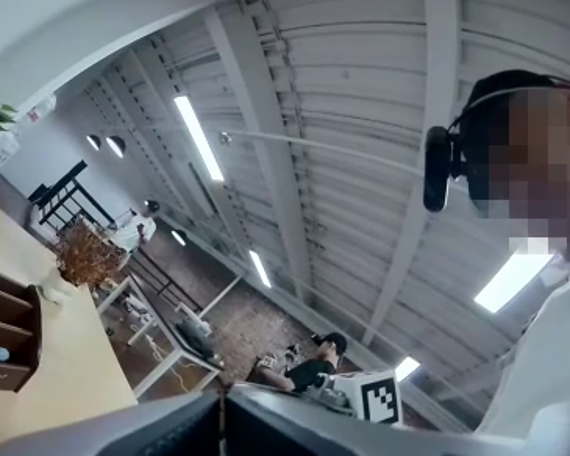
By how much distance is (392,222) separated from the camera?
2.443 m

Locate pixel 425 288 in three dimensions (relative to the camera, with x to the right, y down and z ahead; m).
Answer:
(1.663, 0.633, 2.625)

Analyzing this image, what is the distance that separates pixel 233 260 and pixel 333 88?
3.098 meters

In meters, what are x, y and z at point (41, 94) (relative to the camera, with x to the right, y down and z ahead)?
(-1.133, -0.761, 0.740)

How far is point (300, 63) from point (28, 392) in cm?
245.3

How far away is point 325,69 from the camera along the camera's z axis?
1840 millimetres

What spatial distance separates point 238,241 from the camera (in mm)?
4024

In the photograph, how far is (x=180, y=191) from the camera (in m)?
3.968

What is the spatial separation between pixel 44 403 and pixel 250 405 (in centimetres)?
40.0

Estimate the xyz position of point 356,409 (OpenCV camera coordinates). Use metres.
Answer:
(0.086, 0.184, 0.205)

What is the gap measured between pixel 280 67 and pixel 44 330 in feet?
7.964

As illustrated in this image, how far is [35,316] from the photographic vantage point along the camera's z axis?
20.0 centimetres

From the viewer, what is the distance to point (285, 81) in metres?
2.086

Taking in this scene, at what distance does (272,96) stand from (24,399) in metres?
2.564

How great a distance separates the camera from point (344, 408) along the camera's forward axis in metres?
0.216

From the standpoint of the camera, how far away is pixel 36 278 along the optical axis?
0.401m

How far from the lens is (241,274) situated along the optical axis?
4058 mm
